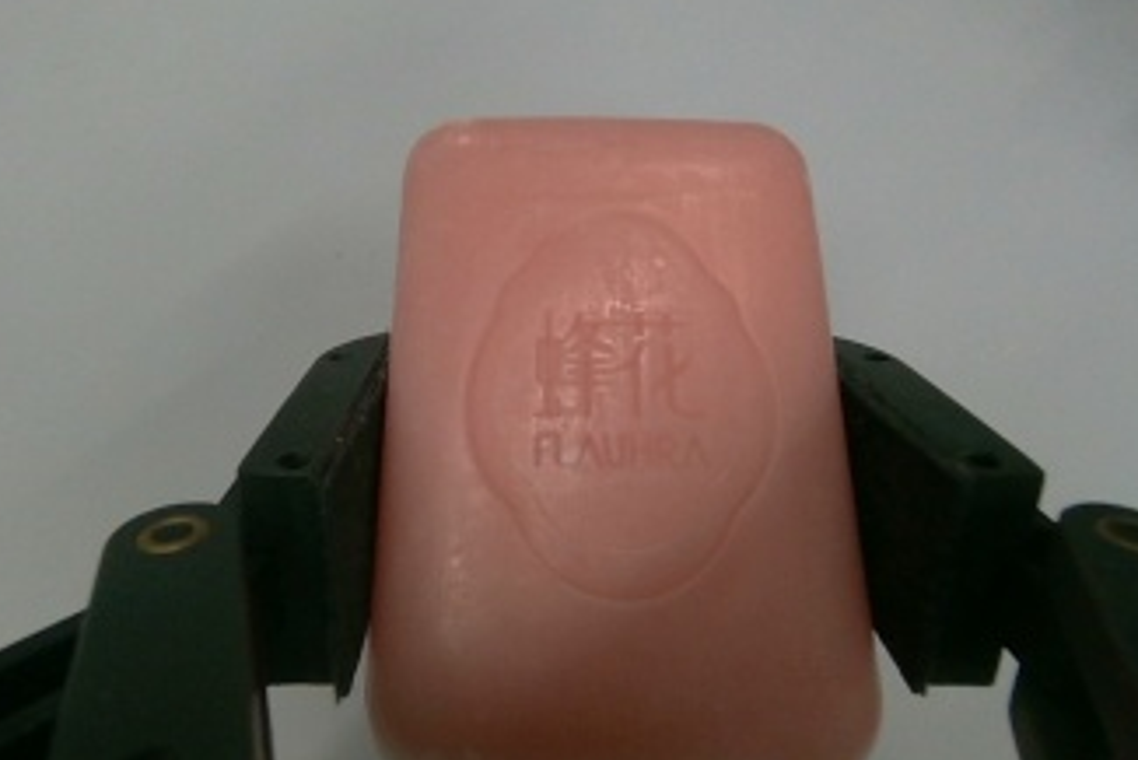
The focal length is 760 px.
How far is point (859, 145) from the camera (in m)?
0.176
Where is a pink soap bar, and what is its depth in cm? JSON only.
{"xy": [625, 611], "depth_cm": 6.8}
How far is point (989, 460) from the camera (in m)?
0.068
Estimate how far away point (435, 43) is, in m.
0.185
